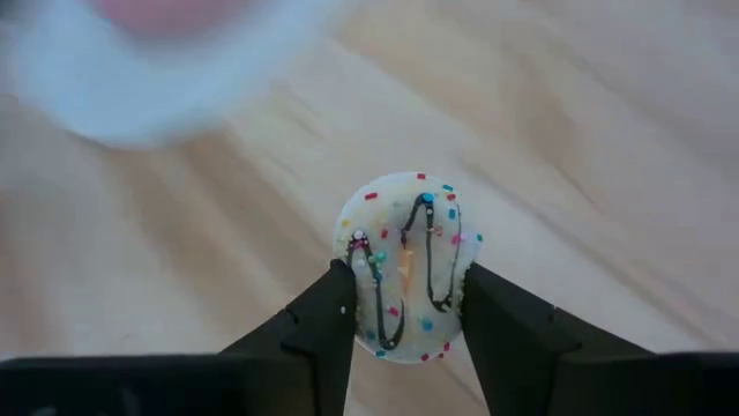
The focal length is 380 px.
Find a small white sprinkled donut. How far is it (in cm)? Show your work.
Pixel: (407, 243)
Opposite edges: (379, 356), (423, 173)
Size in pixels = √((423 − 379)² + (356 − 173)²) = 188 px
True size ≈ 5.0 cm
Distance from the camera = focal length × true size ÷ size in pixels = 380 × 5.0 ÷ 188 = 10.1 cm
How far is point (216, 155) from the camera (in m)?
0.228
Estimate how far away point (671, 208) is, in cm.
15.3
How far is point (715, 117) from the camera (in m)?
0.157
